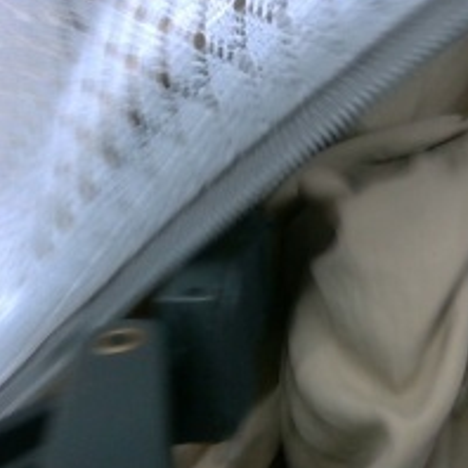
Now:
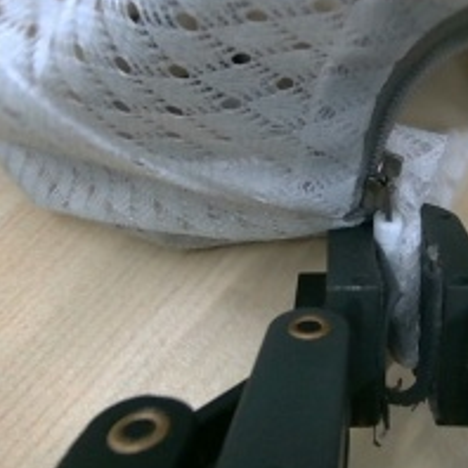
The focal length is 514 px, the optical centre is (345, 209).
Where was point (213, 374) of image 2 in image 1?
out of view
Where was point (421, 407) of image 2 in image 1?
on the gripper
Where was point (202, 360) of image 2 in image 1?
out of view
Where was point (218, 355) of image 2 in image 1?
out of view
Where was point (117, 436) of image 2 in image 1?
on the gripper
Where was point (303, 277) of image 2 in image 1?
on the gripper
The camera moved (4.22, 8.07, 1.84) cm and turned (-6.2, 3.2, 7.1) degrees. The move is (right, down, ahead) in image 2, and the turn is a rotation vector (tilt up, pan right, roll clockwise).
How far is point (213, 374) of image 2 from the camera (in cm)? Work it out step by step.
Same point in image 1: out of view, so can't triangulate
Depth by eye: about 10.3 cm
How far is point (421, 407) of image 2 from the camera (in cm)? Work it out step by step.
Same point in image 1: it moves with the camera, so can't triangulate
Depth by eye: about 8.5 cm
